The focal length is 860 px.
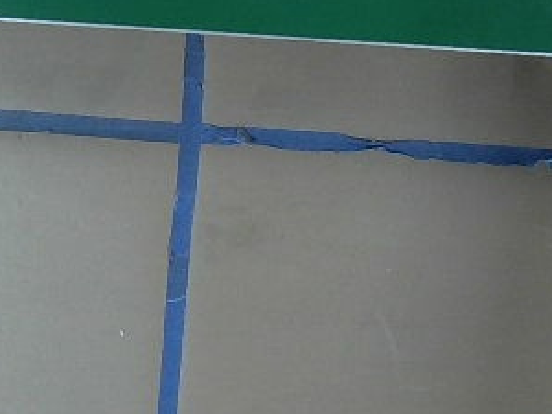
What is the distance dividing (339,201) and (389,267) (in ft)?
0.142

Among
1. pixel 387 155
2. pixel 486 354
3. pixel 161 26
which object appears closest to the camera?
pixel 161 26

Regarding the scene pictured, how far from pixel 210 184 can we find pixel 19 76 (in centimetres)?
10.8

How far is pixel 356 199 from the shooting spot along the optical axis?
43.8 cm

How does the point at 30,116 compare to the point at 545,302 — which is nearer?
the point at 30,116

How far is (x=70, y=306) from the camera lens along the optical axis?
0.431 m

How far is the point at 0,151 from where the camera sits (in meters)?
0.410

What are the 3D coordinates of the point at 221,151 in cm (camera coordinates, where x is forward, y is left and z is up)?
(42.4, 2.7, 2.7)

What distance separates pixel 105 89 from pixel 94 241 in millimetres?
77

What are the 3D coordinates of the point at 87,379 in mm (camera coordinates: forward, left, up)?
(440, 97, -88)

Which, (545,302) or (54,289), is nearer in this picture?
(54,289)

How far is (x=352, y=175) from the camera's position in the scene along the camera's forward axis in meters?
0.435

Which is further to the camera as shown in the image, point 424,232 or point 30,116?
point 424,232

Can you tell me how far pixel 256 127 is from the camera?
423 millimetres

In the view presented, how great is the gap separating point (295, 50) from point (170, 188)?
3.63 inches

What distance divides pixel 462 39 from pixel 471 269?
5.63 inches

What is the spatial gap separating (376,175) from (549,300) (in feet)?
0.370

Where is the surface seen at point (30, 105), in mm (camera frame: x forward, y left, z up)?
(407, 120, 49)

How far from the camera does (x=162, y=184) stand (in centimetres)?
42.4

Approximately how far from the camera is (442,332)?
1.502 ft

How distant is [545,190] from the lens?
44.9cm

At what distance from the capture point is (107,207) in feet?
1.386

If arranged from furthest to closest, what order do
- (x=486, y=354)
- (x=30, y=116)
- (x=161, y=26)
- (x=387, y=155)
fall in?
(x=486, y=354) → (x=387, y=155) → (x=30, y=116) → (x=161, y=26)
